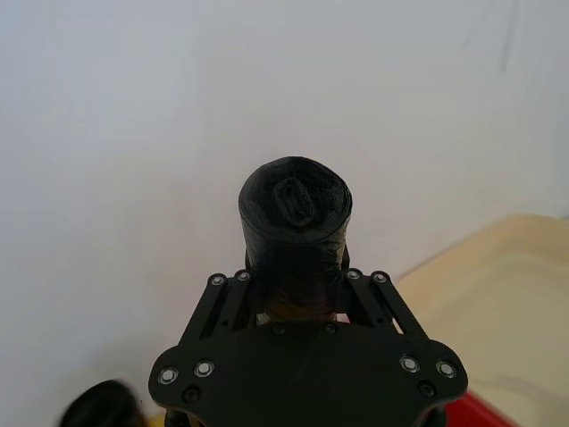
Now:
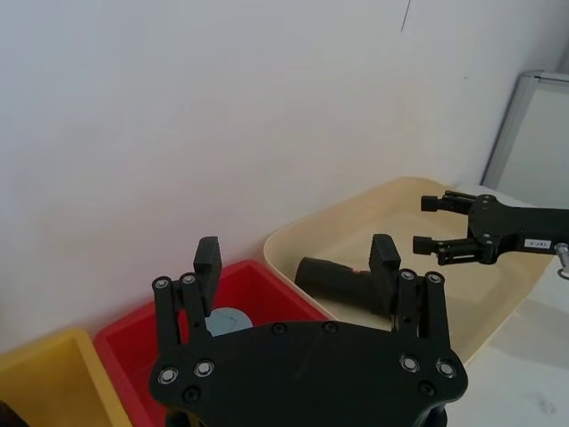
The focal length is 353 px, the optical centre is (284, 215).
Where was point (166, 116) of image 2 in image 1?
hidden
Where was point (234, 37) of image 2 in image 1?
[337, 118]
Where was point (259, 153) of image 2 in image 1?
[364, 214]
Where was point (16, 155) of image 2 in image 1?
[172, 255]
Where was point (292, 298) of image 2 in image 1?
hidden
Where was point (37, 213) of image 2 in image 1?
[187, 298]
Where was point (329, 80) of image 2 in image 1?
[426, 133]
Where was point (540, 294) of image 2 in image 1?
out of view
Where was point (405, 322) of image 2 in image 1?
on the gripper
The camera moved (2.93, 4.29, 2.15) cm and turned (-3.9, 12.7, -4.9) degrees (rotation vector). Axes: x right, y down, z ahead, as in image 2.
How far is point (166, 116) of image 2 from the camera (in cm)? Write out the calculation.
Match in image 1: hidden, so can't triangulate
Estimated depth ≈ 29.3 cm
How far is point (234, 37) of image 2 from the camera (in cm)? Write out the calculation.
Match in image 1: (337, 118)
Lens distortion: small
Without the rotation = (337, 118) rotated by (3.9, -12.7, 4.9) degrees = (268, 94)
Shift in y = 94 - 37 = 57 px
Pixels from centre = 94 - 215 = -121 px
Depth = (focal length * move down - pixels from centre * move ahead) / shift = (353 * 4.29 - (-121) * 2.15) / 57 = (1514.37 - (-260.15)) / 57 = 1774.52 / 57 = 31.1 cm
